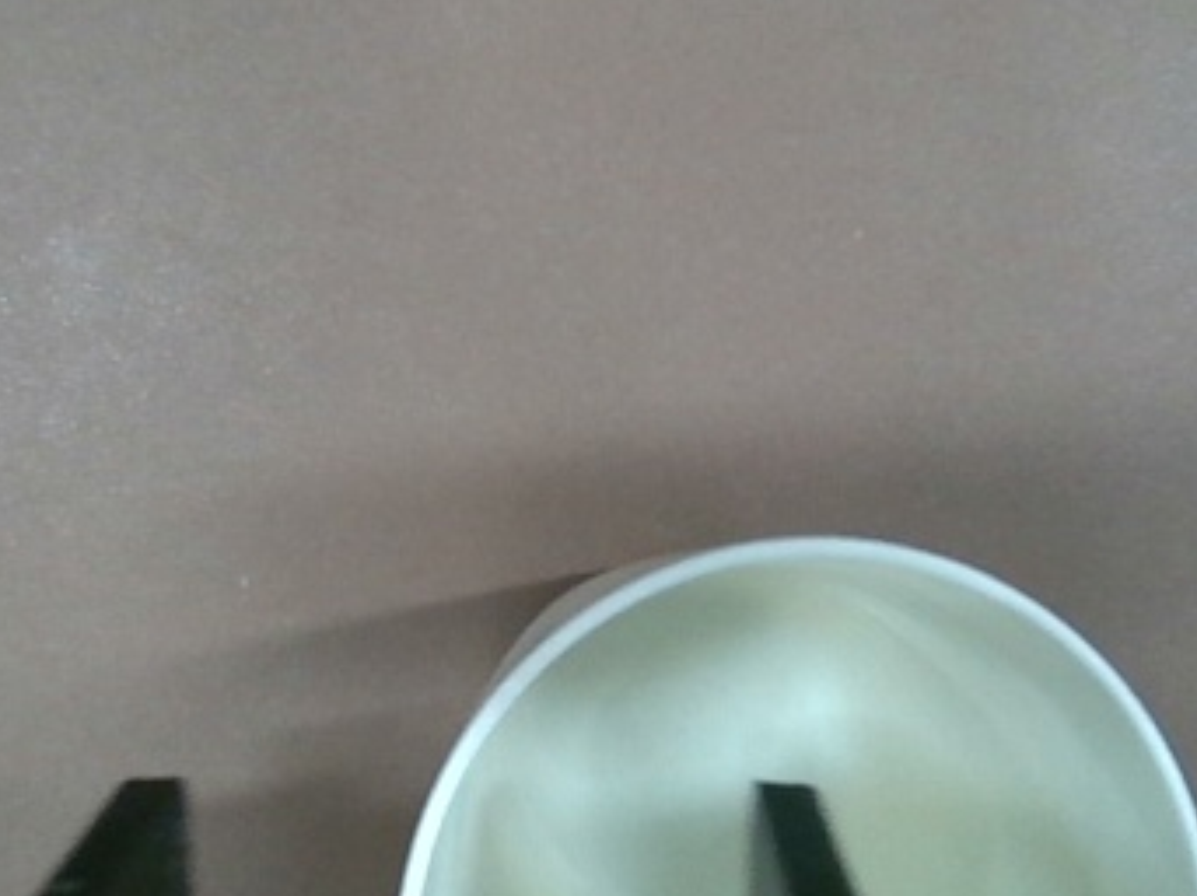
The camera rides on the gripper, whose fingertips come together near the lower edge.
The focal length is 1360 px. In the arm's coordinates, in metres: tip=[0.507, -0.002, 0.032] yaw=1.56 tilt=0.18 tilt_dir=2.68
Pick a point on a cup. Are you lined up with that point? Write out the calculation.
Cup: at (1009, 806)
Where the gripper would land: (465, 888)
Offset right in the image ~ 0.068 m
Offset up in the image ~ 0.008 m
Image right, in the arm's axes = (cos(yaw), sin(yaw)) = (cos(1.56), sin(1.56)) = (0.011, 1.000)
Image up, in the arm's axes = (-sin(yaw), cos(yaw)) = (-1.000, 0.011)
Move = offset right * image right + offset up * image up = 0.068 * (0.011, 1.000) + 0.008 * (-1.000, 0.011) = (-0.007, 0.068) m
Goal = tip + move = (0.507, -0.002) + (-0.007, 0.068) = (0.500, 0.066) m
Length of the move = sqrt((-0.007)**2 + 0.068**2) = 0.068 m
Lined up (within 0.02 m)? 0.068 >= 0.02, so no
